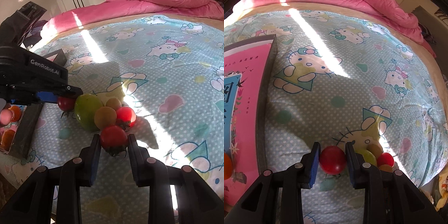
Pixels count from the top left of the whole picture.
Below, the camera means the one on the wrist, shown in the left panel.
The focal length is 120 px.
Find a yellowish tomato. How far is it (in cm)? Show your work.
Location: (105, 117)
Opposite edges: (94, 121), (115, 112)
Size in pixels = sqrt((115 - 94)^2 + (121 - 112)^2) = 23 px
True size: about 2.7 cm
Distance = focal length * true size / size in pixels = 120 * 2.7 / 23 = 14.1 cm
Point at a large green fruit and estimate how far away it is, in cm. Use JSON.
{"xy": [87, 114], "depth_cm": 14.5}
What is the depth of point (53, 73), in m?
0.090
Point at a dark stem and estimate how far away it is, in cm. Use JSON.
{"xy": [115, 149], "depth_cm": 10.5}
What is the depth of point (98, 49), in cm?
30.5
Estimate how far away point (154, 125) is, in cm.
13.6
